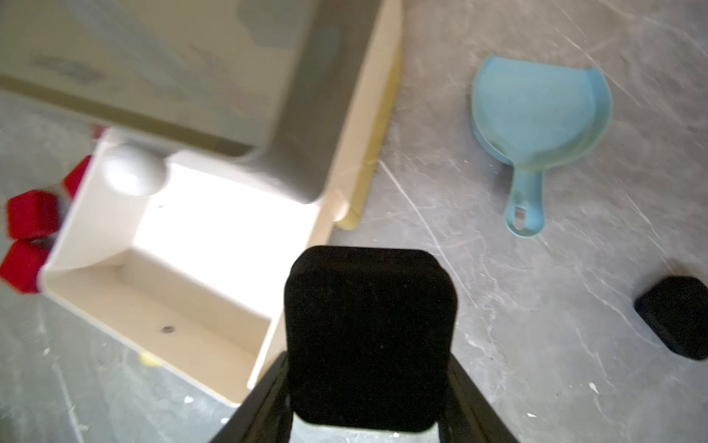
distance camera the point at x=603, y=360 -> About 10.0 inches.
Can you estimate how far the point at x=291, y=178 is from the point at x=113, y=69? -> About 3.5 inches.
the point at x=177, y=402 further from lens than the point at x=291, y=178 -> Yes.
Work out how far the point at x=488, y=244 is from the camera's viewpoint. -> About 11.0 inches.
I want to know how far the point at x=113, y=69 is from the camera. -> About 4.3 inches.
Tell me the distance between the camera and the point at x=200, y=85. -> About 4.1 inches.
